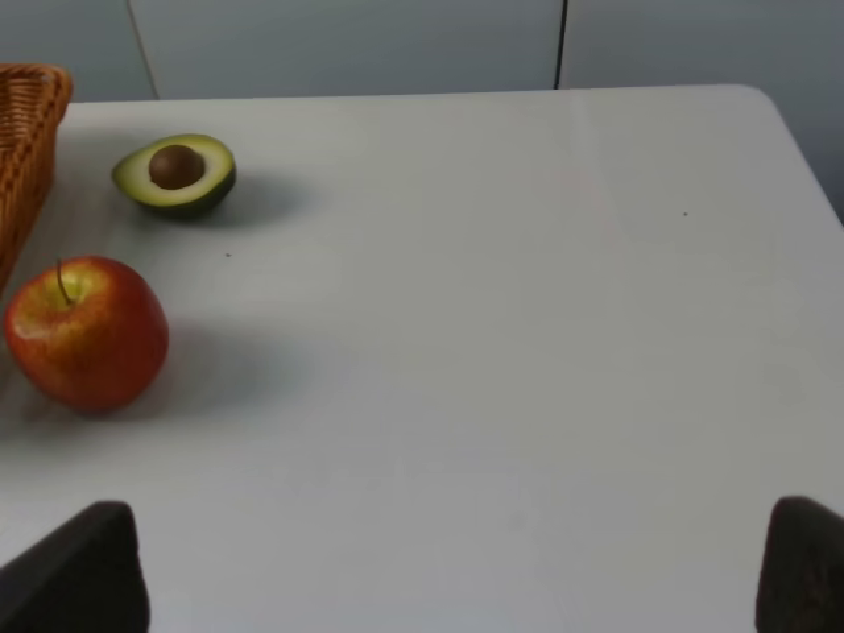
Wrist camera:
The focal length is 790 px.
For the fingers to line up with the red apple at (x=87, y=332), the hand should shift 173 mm left.
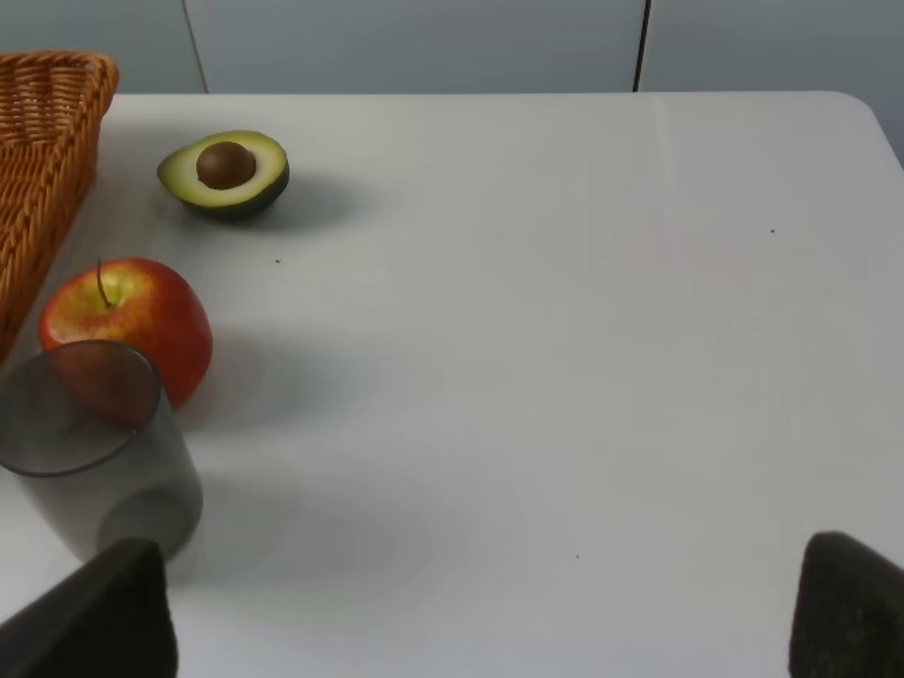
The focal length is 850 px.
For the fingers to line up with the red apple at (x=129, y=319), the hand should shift 158 mm left.
